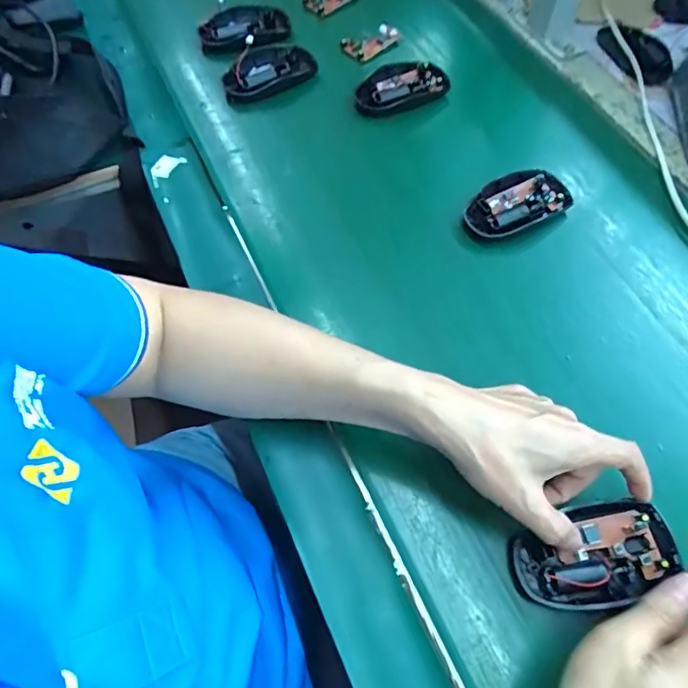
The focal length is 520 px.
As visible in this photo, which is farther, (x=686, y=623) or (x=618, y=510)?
(x=618, y=510)

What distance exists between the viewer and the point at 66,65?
0.59 metres

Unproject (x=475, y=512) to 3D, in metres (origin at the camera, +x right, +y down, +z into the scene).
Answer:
(0.091, 0.116, 0.359)

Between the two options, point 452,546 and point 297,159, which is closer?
point 452,546

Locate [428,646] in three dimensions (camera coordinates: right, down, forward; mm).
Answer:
(52, 182, 318)

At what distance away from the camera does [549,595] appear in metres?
0.32

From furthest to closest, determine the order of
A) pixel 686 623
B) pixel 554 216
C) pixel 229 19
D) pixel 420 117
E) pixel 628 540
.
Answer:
pixel 229 19
pixel 420 117
pixel 554 216
pixel 628 540
pixel 686 623

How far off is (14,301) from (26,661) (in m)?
0.15

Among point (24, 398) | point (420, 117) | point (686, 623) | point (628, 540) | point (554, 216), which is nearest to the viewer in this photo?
point (24, 398)

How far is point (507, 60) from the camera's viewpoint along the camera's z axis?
1.937 feet

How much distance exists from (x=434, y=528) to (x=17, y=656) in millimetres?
240

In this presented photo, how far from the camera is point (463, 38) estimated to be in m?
0.78

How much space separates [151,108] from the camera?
557 mm

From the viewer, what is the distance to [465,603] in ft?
1.08

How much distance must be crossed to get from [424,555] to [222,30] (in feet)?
1.95

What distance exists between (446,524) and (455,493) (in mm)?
23

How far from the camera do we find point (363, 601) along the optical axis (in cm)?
33.2

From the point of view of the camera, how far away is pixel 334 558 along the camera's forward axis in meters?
0.34

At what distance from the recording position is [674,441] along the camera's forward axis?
39.8 cm

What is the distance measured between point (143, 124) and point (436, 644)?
547 mm

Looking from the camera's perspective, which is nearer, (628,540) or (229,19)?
(628,540)

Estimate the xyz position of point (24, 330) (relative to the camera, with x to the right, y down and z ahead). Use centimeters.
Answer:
(-14.7, -0.6, 25.2)
